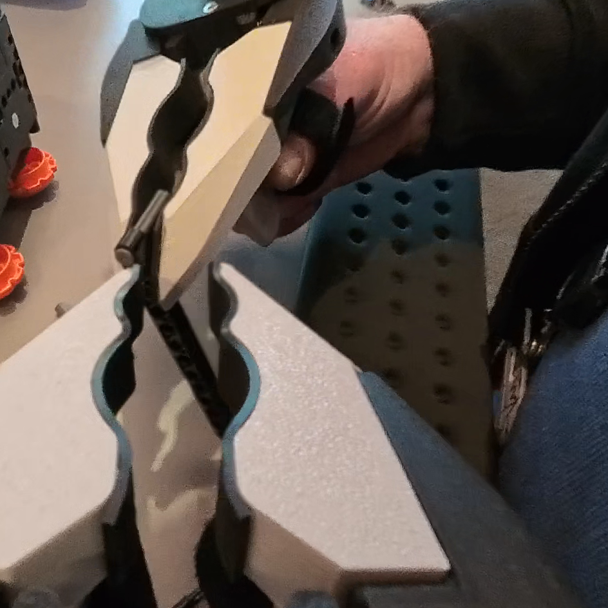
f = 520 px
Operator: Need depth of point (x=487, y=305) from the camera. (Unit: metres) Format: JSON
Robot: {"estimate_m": 0.326}
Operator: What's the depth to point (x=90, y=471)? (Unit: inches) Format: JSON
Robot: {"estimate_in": 2.7}
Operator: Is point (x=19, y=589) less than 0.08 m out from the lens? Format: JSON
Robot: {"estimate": true}
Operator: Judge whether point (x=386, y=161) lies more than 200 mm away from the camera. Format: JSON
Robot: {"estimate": true}
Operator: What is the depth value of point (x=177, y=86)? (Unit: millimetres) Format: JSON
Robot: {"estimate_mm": 180}
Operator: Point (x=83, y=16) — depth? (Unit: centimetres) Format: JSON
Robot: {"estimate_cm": 42.3}
